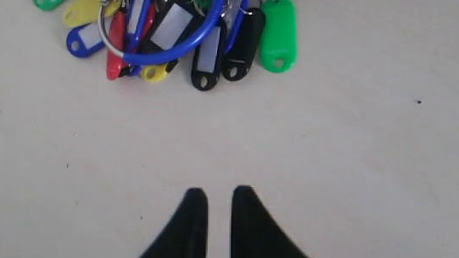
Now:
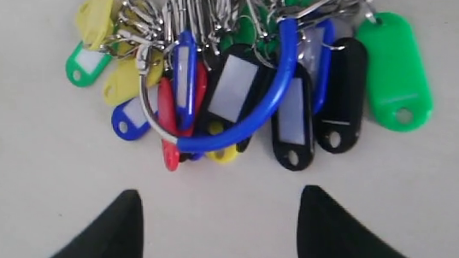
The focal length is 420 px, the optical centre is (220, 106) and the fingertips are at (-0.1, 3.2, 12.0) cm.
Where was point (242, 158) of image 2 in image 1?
[166, 80]
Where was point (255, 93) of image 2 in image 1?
[187, 33]
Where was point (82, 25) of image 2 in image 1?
out of view
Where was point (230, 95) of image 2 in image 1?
[169, 31]
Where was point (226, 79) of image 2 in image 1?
[169, 19]
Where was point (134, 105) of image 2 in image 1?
[90, 29]
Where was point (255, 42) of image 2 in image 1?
out of view
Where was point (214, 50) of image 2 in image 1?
out of view
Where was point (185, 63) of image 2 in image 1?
[140, 1]
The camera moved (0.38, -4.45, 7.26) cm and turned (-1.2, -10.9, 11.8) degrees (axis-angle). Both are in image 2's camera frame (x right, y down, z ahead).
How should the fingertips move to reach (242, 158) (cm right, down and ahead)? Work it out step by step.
Match in image 1: (166, 80)
Lens distortion: small
Without the rotation = (166, 80) rotated by (1.2, 10.9, -11.8) degrees = (241, 75)
Disparity in y = 75 − 158 = -83 px
Pixels from centre = 75 − 106 = -31 px
Depth = (focal length × move down − pixels from centre × move ahead) ÷ disparity = (420 × (-4.45) − (-31) × 7.26) ÷ (-83) = (-1869 − (-225.06)) ÷ (-83) = -1643.94 ÷ (-83) = 19.8 cm
Right of the camera = (x − centre x) × depth ÷ focal length = (242 − 220) × 19.8 ÷ 420 = 1.0 cm
Down from the camera = (y − centre y) × depth ÷ focal length = (158 − 106) × 19.8 ÷ 420 = 2.5 cm
From the fingertips = (right, down, depth) − fingertips = (1.0, 2.5, 19.8) − (-0.1, 3.2, 12.0) = (1.1, -0.7, 7.8) cm
Between the fingers? no
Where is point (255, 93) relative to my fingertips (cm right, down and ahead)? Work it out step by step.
Match in image 1: (187, 33)
Lens distortion: small
Without the rotation = (187, 33) rotated by (1.2, 10.9, -11.8) degrees = (251, 24)
Disparity in y = 24 − 93 = -69 px
Pixels from centre = 24 − 106 = -82 px
Depth = (focal length × move down − pixels from centre × move ahead) ÷ disparity = (420 × (-4.45) − (-82) × 7.26) ÷ (-69) = (-1869 − (-595.32)) ÷ (-69) = -1273.68 ÷ (-69) = 18.5 cm
Right of the camera = (x − centre x) × depth ÷ focal length = (255 − 220) × 18.5 ÷ 420 = 1.5 cm
Down from the camera = (y − centre y) × depth ÷ focal length = (93 − 106) × 18.5 ÷ 420 = -0.6 cm
From the fingertips = (right, down, depth) − fingertips = (1.5, -0.6, 18.5) − (-0.1, 3.2, 12.0) = (1.6, -3.8, 6.5) cm
Between the fingers? no
